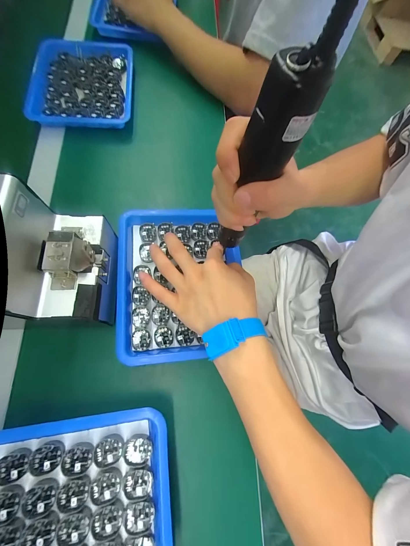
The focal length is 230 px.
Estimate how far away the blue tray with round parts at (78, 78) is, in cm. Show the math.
Endpoints: (28, 85), (132, 85)
True size: about 19.7 cm
Size in pixels = 132 - 28 = 104 px
Depth = focal length * true size / size in pixels = 230 * 19.7 / 104 = 43.6 cm
